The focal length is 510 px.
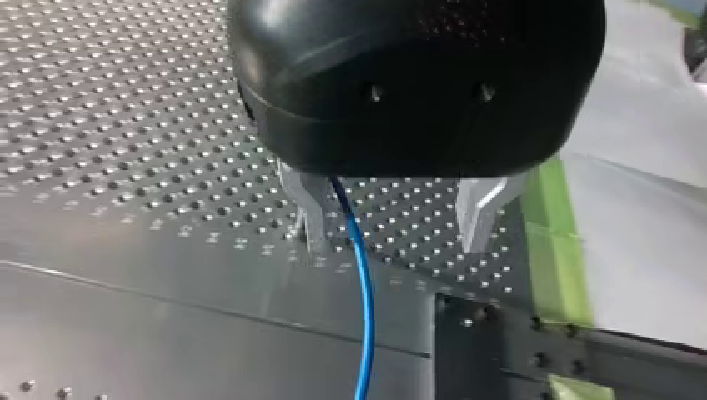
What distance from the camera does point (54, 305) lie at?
315 mm

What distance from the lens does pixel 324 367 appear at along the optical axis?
0.33 m

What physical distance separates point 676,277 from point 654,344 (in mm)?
82

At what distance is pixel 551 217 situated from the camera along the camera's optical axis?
468 millimetres

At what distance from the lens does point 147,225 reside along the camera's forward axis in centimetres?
36.3

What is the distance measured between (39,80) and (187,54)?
0.13m

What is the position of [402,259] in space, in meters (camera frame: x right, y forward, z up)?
(0.034, 0.399, -0.034)

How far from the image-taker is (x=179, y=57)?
1.561ft

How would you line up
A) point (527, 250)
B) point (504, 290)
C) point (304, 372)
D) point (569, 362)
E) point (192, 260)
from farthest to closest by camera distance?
1. point (527, 250)
2. point (504, 290)
3. point (569, 362)
4. point (192, 260)
5. point (304, 372)

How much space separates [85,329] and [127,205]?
96mm

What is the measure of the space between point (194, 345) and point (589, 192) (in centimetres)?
39.4

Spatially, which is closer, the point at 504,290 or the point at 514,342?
the point at 514,342

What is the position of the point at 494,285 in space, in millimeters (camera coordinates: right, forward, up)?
(108, 405, -56)

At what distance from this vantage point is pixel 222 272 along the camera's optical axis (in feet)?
1.17

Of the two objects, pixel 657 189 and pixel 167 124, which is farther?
pixel 657 189

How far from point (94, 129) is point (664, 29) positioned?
839 millimetres

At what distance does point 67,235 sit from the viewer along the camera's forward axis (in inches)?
13.54

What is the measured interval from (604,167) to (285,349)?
1.286 feet

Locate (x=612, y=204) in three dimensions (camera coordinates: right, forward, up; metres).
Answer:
(0.251, 0.503, 0.012)

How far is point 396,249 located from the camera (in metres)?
0.40

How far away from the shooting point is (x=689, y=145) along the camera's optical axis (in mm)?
617

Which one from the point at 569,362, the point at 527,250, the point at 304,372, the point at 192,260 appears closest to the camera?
the point at 304,372
